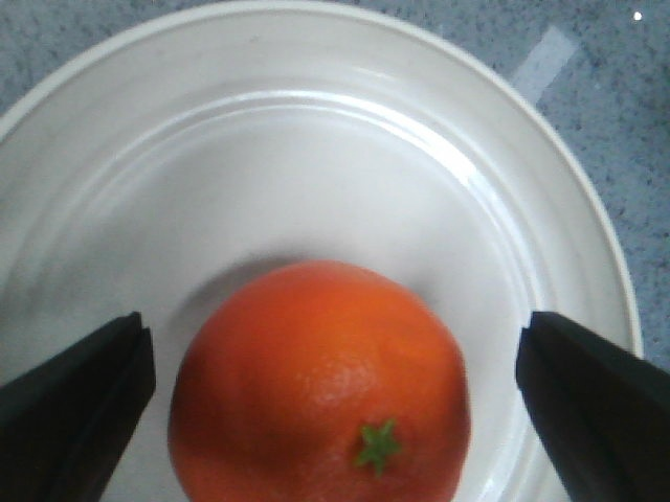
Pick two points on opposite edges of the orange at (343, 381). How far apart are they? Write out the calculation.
Real size ≈ 6.3 cm
Opposite edges: (176, 381), (465, 381)
Size in pixels = 465 − 176 = 289 px
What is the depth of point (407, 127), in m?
0.17
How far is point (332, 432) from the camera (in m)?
0.09
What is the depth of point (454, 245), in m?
0.18
